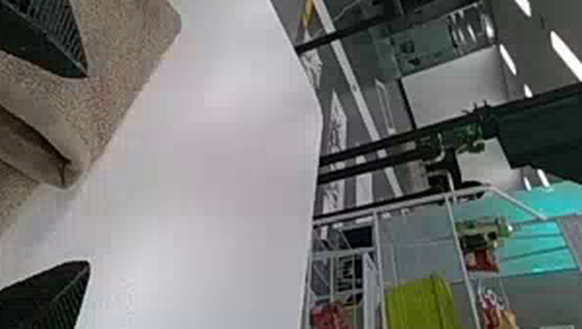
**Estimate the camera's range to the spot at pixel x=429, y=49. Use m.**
8.713

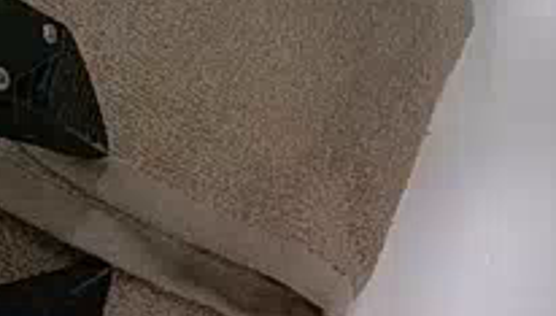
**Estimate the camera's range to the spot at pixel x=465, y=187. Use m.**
0.288

